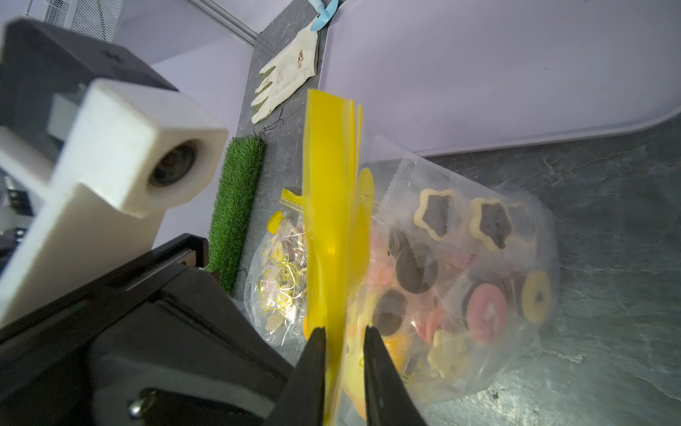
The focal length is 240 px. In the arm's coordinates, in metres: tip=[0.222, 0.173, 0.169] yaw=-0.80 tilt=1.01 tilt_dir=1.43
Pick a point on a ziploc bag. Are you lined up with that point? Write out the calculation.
Ziploc bag: at (275, 280)
Where the gripper would land, going straight down: (343, 343)
Error right in the image ≈ -0.250 m
Error up in the image ≈ 0.020 m
Image right, in the arm's axes = (cos(yaw), sin(yaw)) = (cos(-0.80), sin(-0.80)) = (0.697, -0.717)
Image up, in the arm's axes = (-sin(yaw), cos(yaw)) = (0.717, 0.697)
Move = error right · image right + error up · image up = -0.250 · (0.697, -0.717) + 0.020 · (0.717, 0.697) = (-0.160, 0.193) m
New position = tip + move = (0.222, 0.173) + (-0.160, 0.193) = (0.062, 0.366) m
Length of the move = √((-0.160)² + 0.193²) = 0.251 m
Lined up (within 0.02 m)? 0.251 ≥ 0.02, so no
